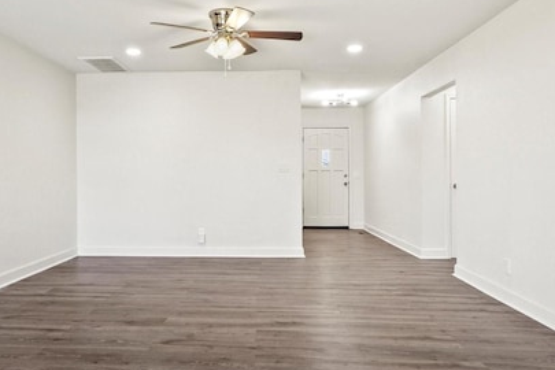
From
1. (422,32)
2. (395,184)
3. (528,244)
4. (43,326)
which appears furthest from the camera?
(395,184)

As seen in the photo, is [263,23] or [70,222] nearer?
[263,23]

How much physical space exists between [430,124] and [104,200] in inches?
175

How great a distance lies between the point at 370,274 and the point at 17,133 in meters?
4.09

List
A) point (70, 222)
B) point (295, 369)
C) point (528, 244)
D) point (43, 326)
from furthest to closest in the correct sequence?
1. point (70, 222)
2. point (528, 244)
3. point (43, 326)
4. point (295, 369)

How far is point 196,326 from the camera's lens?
8.85ft

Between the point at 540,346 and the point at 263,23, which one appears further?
the point at 263,23

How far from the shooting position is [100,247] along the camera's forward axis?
501 cm

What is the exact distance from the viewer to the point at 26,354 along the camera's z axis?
2173 millimetres

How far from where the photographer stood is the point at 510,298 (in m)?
3.37

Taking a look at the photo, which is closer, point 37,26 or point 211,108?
point 37,26

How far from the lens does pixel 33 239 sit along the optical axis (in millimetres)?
4016

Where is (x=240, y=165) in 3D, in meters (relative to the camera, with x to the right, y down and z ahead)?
(-0.52, -0.27, 5.07)

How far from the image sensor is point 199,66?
472 cm

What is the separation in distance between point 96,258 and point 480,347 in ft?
14.3

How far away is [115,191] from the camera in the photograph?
16.3 ft

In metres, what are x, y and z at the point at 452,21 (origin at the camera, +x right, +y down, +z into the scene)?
(1.56, -1.48, 3.55)

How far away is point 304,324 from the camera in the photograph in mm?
2832

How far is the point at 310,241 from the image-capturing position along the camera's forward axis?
648 centimetres

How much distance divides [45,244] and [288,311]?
310 cm

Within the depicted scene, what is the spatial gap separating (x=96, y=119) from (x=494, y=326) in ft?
16.1

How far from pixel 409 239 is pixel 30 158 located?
5002mm

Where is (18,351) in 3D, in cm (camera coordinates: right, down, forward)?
(-161, 103, 221)
